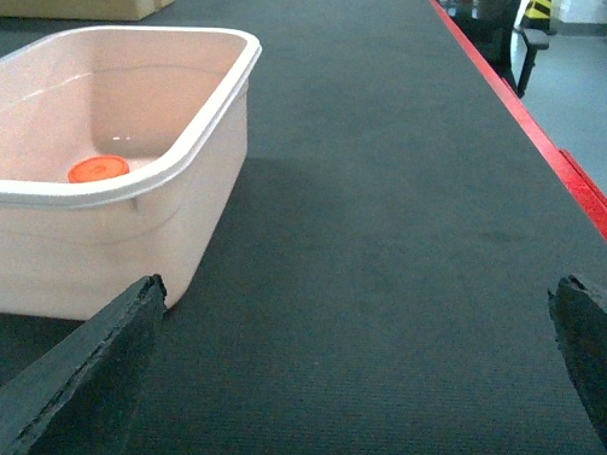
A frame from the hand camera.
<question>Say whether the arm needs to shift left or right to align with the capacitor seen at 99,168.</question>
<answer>left</answer>
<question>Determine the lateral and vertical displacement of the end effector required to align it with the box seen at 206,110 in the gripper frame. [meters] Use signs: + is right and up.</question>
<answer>-0.088, -0.059</answer>
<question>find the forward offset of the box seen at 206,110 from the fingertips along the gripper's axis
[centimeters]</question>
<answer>24.7</answer>
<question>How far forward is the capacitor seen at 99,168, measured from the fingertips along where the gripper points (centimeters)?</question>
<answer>27.4</answer>
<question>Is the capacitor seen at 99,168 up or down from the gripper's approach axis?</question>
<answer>down</answer>
